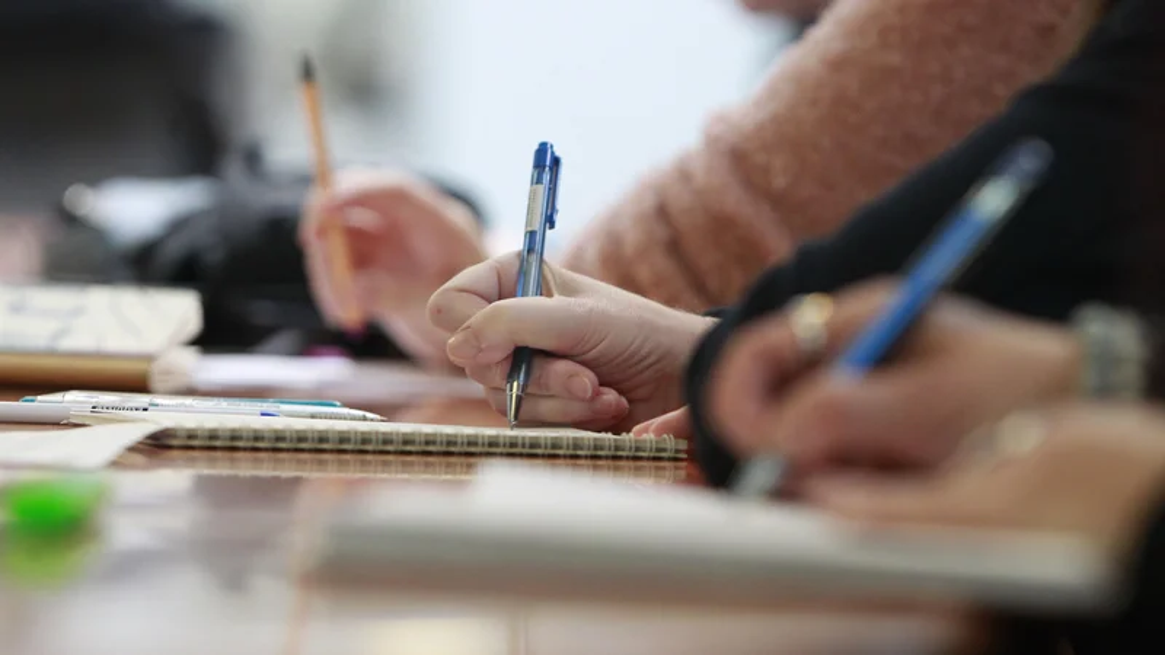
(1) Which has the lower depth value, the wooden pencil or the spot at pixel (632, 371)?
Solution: spot at pixel (632, 371)
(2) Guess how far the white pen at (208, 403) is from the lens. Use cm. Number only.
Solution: 73
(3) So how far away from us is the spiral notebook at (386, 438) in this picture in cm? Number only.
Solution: 64
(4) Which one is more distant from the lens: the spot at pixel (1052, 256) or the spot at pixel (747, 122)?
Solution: spot at pixel (747, 122)
